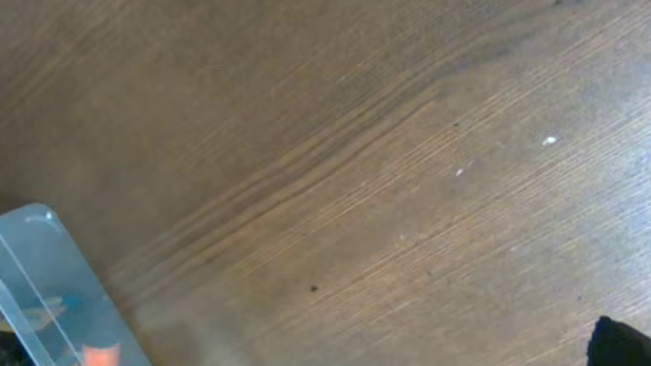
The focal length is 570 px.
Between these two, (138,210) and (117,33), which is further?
(138,210)

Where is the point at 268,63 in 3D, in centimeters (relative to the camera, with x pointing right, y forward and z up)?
(-3.8, 36.6, 7.9)

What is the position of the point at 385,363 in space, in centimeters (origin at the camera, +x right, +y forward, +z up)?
(4.1, 41.1, -12.7)

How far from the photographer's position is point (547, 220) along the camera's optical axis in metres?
0.369

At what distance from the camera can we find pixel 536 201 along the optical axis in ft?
1.205

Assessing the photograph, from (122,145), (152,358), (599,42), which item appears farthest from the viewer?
(152,358)

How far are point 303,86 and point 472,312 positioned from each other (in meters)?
0.189

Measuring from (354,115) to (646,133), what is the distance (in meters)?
0.172

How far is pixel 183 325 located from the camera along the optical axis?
42.7 centimetres

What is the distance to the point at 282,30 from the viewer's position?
1.180 feet

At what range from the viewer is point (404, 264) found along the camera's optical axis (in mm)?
390

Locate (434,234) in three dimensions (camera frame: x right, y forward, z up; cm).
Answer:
(7.0, 38.2, -3.3)

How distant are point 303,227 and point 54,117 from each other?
0.655ft

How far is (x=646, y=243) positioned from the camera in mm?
365

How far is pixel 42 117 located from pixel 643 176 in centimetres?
40.4

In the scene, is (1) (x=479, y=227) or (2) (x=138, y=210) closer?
(1) (x=479, y=227)

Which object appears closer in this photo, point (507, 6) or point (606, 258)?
point (507, 6)

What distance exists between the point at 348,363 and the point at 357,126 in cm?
17.2

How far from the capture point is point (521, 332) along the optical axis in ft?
1.283

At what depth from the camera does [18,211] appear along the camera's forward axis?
39.0cm

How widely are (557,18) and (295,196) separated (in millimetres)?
195

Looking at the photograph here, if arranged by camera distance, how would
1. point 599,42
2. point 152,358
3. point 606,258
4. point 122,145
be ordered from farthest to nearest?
point 152,358 > point 122,145 > point 606,258 > point 599,42

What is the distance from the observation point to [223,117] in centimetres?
38.0
